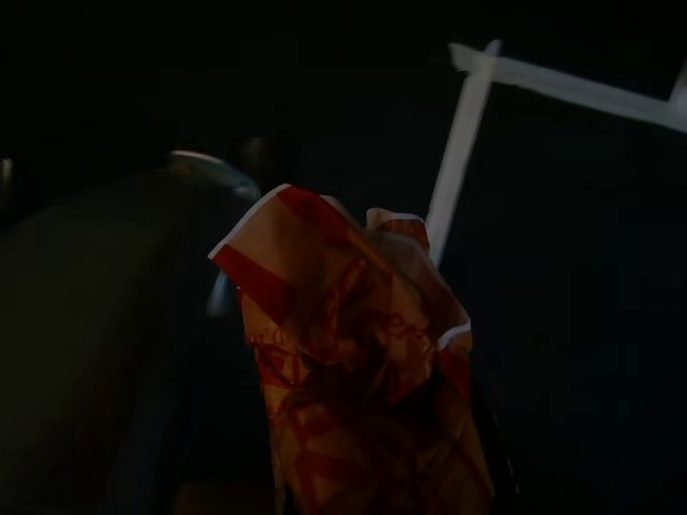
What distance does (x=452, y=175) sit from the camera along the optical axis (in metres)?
0.605

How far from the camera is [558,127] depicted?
602mm

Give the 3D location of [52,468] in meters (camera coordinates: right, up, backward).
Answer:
(-0.101, -0.076, -0.152)

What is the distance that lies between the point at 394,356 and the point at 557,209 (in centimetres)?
64.4

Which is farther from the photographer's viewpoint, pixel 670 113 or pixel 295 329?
pixel 670 113

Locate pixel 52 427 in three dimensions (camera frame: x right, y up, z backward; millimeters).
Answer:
(-95, -58, -143)

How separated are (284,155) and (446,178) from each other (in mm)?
225

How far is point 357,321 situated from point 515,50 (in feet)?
2.045

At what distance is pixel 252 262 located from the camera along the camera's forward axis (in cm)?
7.2

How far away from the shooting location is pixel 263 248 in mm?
73

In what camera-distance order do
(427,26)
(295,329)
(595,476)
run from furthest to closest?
(595,476) > (427,26) > (295,329)

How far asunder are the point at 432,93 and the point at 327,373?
1.881 feet

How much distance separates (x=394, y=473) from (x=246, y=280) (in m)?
0.038

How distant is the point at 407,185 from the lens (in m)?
0.604

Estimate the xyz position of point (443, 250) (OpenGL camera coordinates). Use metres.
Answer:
(0.149, 0.003, -0.630)

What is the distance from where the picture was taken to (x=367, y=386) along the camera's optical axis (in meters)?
0.069

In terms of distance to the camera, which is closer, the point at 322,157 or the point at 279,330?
the point at 279,330

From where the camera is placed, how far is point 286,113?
1.880 feet

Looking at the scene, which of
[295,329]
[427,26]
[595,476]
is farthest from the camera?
[595,476]

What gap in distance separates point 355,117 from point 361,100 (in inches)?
0.91

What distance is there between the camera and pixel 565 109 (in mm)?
597

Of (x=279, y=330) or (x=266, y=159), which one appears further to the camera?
(x=266, y=159)

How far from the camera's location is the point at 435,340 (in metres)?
0.068
